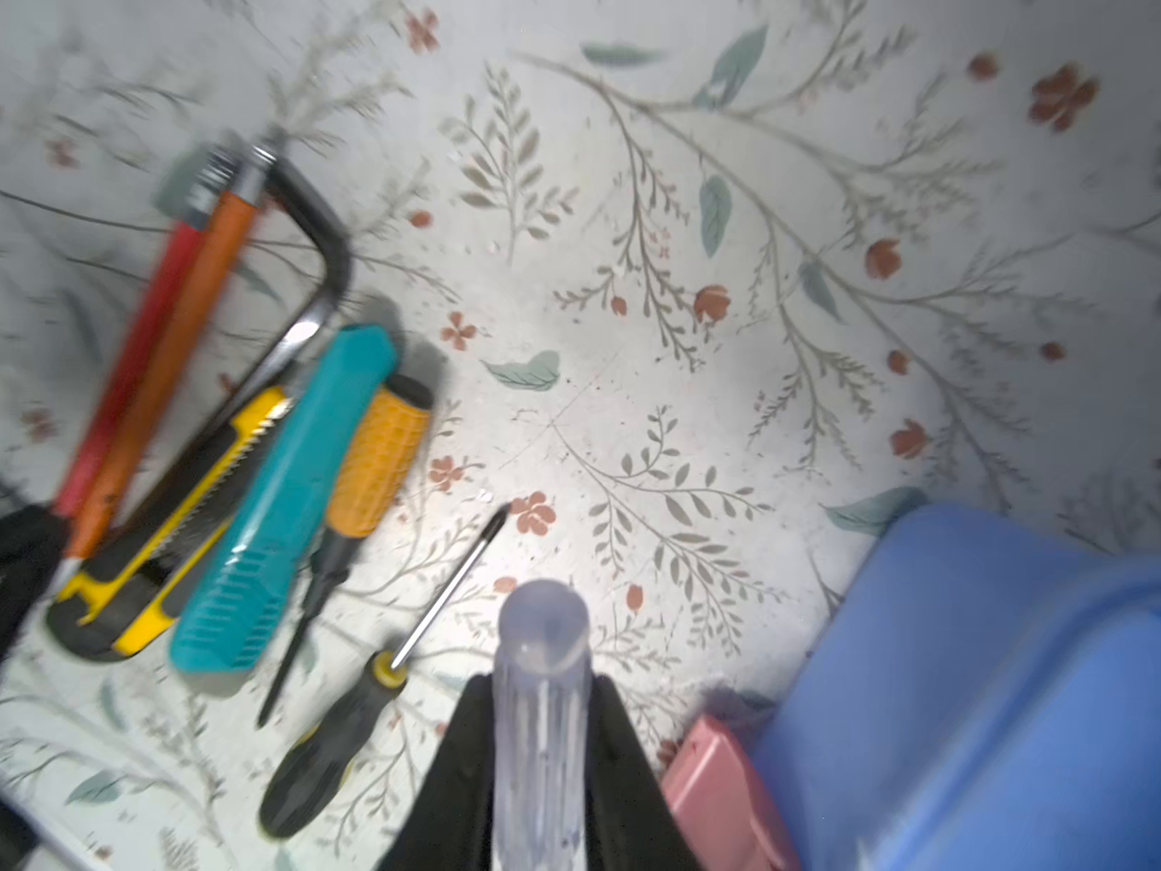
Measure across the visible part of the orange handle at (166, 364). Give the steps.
Actual size ≈ 15.5 cm
Opposite edges: (79, 556), (242, 198)
Size in pixels = √((242 - 79)² + (556 - 198)²) = 393 px
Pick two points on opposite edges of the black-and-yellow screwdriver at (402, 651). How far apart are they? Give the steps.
Actual size ≈ 15.3 cm
Opposite edges: (267, 833), (508, 511)
Size in pixels = √((508 - 267)² + (833 - 511)²) = 402 px
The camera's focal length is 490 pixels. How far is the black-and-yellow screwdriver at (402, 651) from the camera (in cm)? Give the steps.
Depth = focal length × actual size / size in pixels = 490 × 15.3 / 402 = 18.6 cm
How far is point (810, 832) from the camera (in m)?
0.135
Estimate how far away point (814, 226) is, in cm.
15.6
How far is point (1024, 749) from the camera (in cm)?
10.0
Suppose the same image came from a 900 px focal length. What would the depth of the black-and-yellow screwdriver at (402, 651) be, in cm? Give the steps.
Depth = focal length × actual size / size in pixels = 900 × 15.3 / 402 = 34.3 cm
